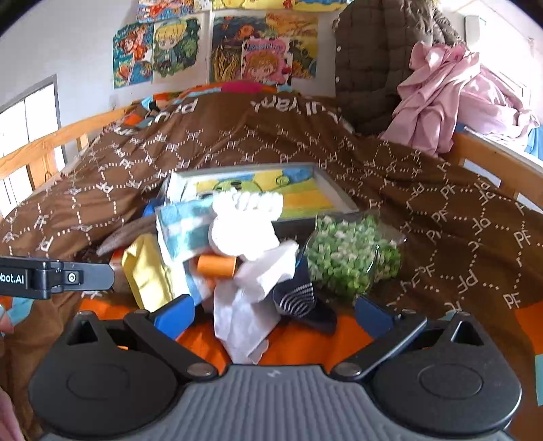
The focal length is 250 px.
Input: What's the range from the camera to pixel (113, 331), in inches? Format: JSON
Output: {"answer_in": 2.9}
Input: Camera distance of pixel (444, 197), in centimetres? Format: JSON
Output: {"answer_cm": 37.3}
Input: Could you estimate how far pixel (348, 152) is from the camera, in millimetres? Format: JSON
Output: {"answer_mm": 636}
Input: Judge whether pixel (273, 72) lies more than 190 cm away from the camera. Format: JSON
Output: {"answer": false}
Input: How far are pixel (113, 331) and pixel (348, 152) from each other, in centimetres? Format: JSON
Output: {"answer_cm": 67.2}
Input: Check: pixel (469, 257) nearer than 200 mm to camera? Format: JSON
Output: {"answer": false}
